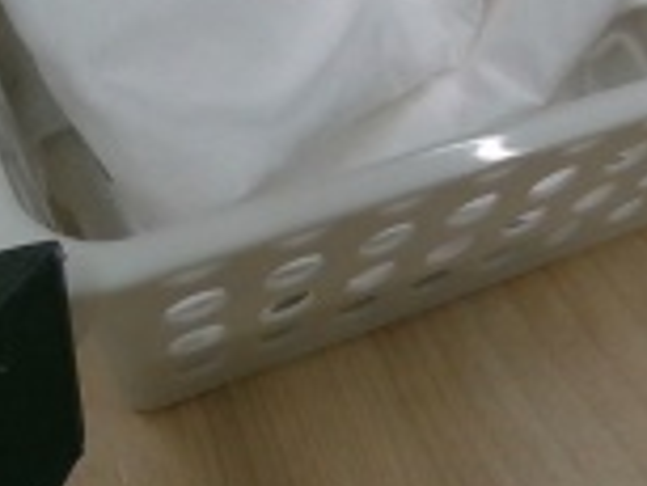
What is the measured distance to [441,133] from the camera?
0.168m

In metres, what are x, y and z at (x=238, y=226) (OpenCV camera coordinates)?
(-0.009, -0.002, 0.107)

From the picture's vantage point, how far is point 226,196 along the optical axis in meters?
0.151

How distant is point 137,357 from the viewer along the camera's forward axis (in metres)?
0.143

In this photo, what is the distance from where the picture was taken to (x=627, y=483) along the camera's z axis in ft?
0.601

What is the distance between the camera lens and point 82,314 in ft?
0.332

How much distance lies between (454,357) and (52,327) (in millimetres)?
121

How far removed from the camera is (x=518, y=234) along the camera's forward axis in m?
0.163

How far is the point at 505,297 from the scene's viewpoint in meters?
0.198

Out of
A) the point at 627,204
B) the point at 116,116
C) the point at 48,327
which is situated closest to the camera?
the point at 48,327

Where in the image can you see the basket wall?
(572, 209)

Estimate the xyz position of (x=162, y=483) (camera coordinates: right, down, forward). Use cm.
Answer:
(-2.9, 4.4, 17.6)

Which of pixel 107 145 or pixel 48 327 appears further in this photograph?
pixel 107 145

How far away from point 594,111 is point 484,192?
0.019m

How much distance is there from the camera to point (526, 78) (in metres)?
0.166

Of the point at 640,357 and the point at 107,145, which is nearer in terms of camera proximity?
the point at 107,145

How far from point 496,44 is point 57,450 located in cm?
11.6

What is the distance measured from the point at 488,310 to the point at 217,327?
0.072 meters
